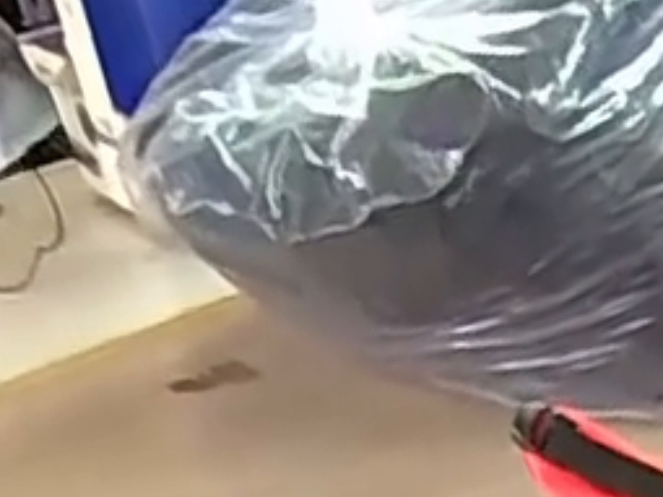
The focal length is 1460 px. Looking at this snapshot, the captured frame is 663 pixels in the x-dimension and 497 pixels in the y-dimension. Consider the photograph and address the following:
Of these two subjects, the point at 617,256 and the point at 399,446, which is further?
the point at 399,446

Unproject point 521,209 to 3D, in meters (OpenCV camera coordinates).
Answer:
(0.114, -0.024, 0.876)

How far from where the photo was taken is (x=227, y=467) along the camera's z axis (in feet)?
3.322

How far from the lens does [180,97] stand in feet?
3.209

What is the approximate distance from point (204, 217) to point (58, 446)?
0.269 metres

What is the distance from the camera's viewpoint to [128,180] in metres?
0.984

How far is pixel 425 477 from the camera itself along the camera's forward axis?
940 mm

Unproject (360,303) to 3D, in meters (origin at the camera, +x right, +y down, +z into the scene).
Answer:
(0.018, 0.034, 0.930)

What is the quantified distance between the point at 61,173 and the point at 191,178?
2.422 feet

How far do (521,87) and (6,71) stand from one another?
124.5 cm

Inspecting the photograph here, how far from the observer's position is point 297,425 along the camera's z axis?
1039 mm

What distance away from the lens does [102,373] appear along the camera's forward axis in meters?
1.159

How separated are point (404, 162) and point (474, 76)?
0.064m

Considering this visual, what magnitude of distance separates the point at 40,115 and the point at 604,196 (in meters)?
1.129

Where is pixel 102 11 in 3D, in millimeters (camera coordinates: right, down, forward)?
(-177, -186, 1223)

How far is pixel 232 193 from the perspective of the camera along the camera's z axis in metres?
0.894

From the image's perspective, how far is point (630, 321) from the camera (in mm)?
899

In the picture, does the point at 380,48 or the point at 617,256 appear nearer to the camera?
the point at 617,256

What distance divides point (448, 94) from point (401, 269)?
0.374ft

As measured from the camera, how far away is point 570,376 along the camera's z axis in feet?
3.061
